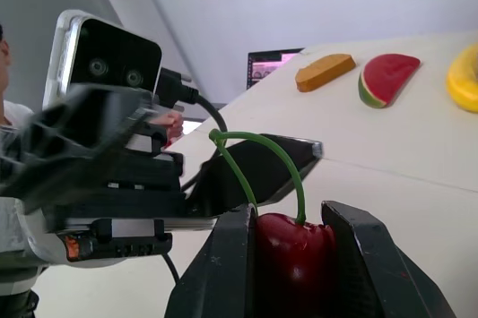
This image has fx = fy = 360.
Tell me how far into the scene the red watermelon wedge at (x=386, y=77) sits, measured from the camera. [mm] 531 millimetres
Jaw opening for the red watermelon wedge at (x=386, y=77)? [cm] 6.7 centimetres
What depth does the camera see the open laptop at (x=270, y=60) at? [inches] 42.6 inches
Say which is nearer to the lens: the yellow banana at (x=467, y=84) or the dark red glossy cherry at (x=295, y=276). the dark red glossy cherry
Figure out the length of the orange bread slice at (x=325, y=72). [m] 0.114 metres
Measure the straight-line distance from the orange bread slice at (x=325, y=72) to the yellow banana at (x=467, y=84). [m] 0.269 metres
